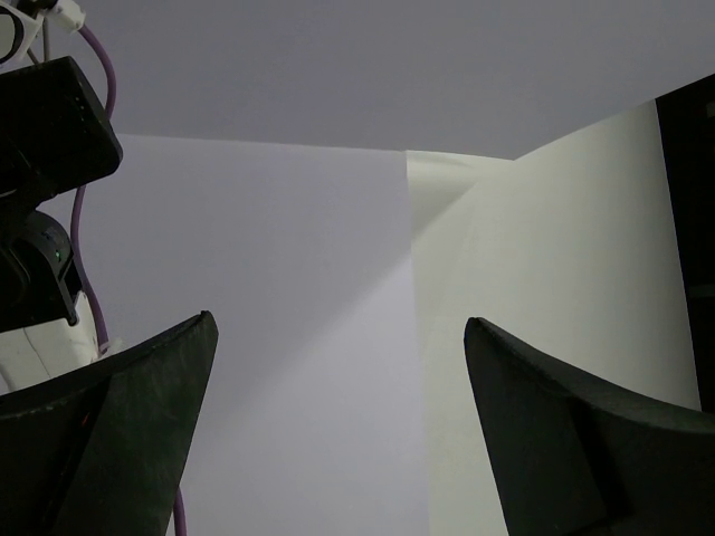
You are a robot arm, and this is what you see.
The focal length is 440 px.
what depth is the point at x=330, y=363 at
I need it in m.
0.924
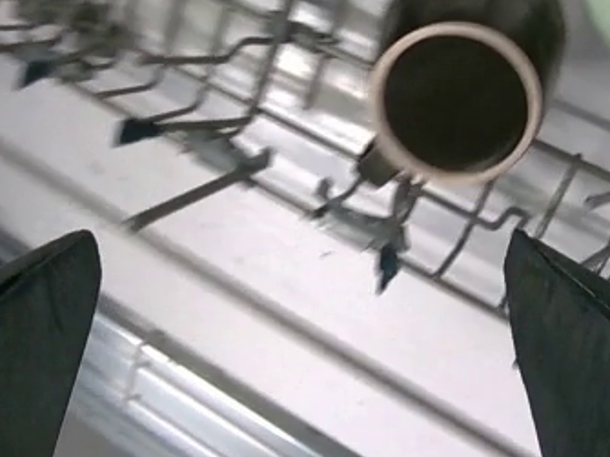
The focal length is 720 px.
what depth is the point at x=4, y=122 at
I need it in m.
0.488
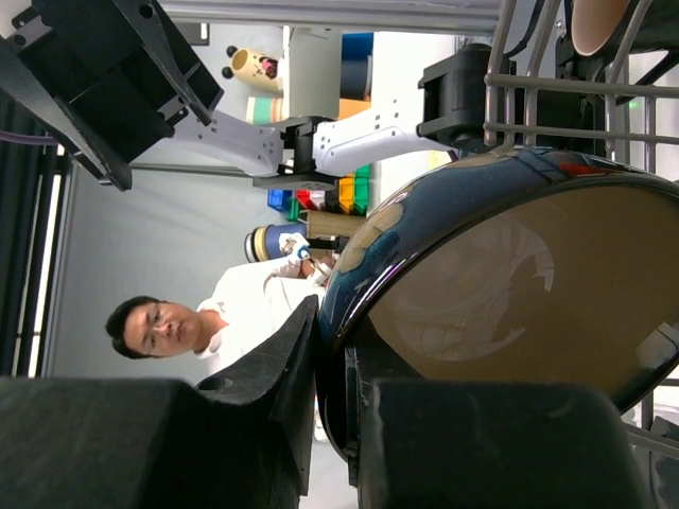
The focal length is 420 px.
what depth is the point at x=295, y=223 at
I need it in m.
2.499
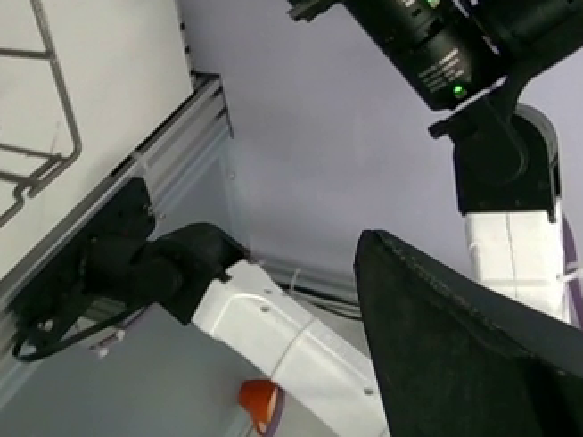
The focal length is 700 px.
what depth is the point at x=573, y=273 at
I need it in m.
0.520
